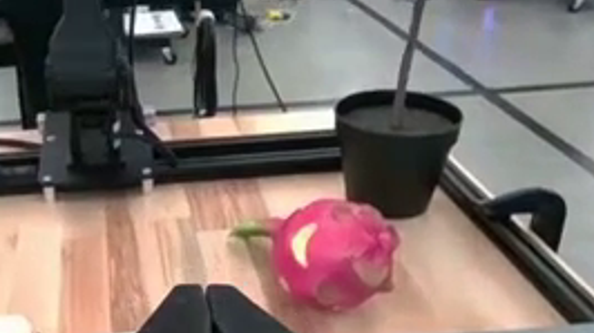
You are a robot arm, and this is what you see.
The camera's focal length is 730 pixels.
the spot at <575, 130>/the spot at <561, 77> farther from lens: The spot at <561, 77>
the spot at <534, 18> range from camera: 4.51 m
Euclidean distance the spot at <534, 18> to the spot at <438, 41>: 0.74 m
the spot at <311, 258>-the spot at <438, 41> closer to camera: The spot at <311, 258>
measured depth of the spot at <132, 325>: 0.57 m
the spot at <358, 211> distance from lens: 0.57 m
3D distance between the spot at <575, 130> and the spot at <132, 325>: 2.82 m
